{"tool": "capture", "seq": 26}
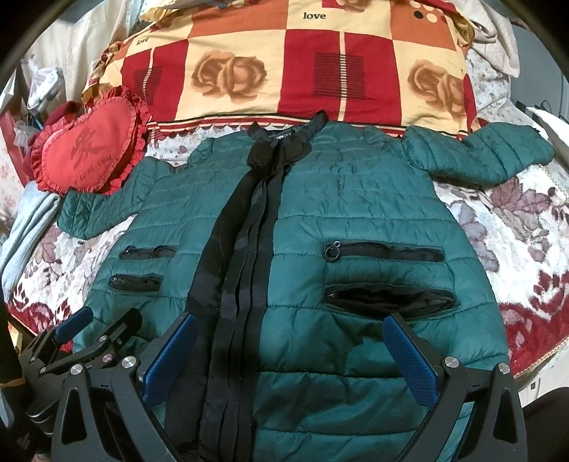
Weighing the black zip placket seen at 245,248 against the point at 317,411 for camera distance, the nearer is the point at 317,411.
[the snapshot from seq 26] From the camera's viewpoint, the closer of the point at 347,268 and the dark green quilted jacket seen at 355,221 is the point at 347,268.
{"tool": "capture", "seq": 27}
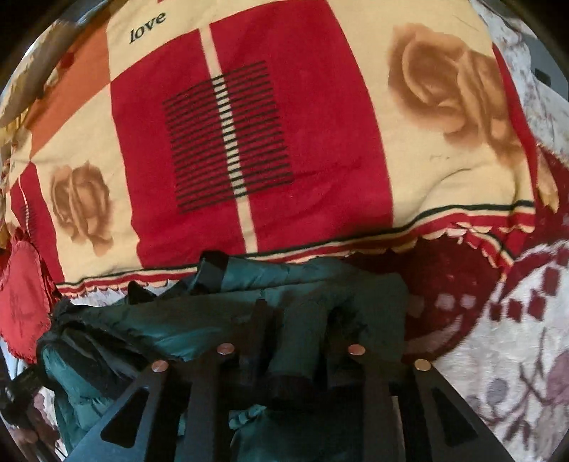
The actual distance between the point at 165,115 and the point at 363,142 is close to 20.1 cm.
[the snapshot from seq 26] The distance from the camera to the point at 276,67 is 37.9 cm.
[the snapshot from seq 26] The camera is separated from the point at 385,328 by 10.2 cm.
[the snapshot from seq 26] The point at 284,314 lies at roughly 15.5 cm from the camera.
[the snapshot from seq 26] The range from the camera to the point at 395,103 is 37.0 cm.
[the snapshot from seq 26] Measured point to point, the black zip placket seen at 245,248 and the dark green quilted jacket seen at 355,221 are 10.7 cm apart.
